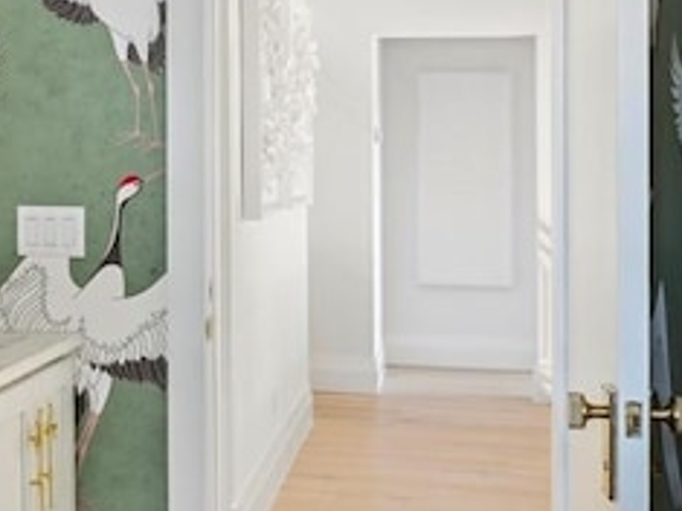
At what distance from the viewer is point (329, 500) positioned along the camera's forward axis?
480 centimetres

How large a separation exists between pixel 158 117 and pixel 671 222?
1118 millimetres

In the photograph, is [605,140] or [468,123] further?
[468,123]

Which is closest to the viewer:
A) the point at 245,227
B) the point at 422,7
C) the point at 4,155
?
the point at 4,155

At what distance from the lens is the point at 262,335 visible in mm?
4822

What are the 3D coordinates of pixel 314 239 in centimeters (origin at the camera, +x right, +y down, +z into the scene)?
(-16, -10, 693)

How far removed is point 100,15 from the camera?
269 cm

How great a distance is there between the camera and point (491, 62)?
7.62 m

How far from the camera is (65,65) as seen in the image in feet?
8.88

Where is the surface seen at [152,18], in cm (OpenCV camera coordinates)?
(-43, -54, 268)

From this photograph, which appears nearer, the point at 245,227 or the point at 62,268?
the point at 62,268

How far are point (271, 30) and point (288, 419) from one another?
1.80 meters

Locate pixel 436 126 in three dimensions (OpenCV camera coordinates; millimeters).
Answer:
(586, -819, 7658)

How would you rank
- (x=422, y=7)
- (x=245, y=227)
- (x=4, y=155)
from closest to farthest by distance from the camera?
1. (x=4, y=155)
2. (x=245, y=227)
3. (x=422, y=7)

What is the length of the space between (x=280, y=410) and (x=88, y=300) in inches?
104

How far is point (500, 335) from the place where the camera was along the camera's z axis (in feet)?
25.3

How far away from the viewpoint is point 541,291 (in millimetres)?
7200

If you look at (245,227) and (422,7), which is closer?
(245,227)

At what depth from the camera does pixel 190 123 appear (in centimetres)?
268

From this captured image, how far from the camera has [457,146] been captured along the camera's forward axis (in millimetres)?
7668

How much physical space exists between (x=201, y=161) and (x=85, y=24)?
16.6 inches

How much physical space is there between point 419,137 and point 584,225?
5.52 meters

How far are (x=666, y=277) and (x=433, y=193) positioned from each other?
540 centimetres
